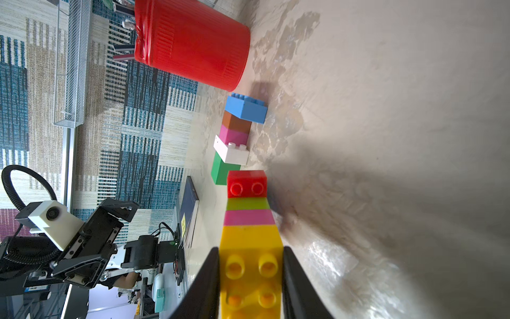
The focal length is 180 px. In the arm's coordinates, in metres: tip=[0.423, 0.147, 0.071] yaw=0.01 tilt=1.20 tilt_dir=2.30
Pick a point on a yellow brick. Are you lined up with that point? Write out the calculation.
Yellow brick: pixel (249, 265)
Where the gripper would land if it went straight down: (327, 251)
Gap right in the image ≈ 0.010 m (measured parallel to the ground, though from here the point appears left of the landing spot)
Gap up in the image ≈ 0.001 m
Image right, in the arm's axes = (cos(yaw), sin(yaw)) = (cos(0.01), sin(0.01)) = (1.000, 0.010)
Image up, in the arm's axes = (-sin(yaw), cos(yaw)) = (-0.010, 1.000)
Move = gap right * image right + gap up * image up = 0.010 * (1.000, 0.010) + 0.001 * (-0.010, 1.000) = (0.010, 0.001) m
New position = tip + move = (0.423, 0.147) + (0.010, 0.001) = (0.433, 0.148) m
Distance to move = sqrt(0.010^2 + 0.001^2) = 0.010 m
Lined up (within 0.02 m)? 0.010 < 0.02, so yes
